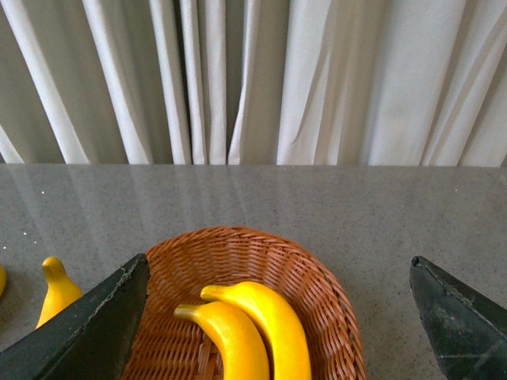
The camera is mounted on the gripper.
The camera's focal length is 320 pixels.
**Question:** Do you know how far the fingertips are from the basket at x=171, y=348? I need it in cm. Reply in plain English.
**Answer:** About 26 cm straight-line.

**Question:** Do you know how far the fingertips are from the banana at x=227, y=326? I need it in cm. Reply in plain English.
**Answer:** About 21 cm straight-line.

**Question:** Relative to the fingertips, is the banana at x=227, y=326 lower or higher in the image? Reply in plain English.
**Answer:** In the image, the banana at x=227, y=326 appears lower than the fingertips.

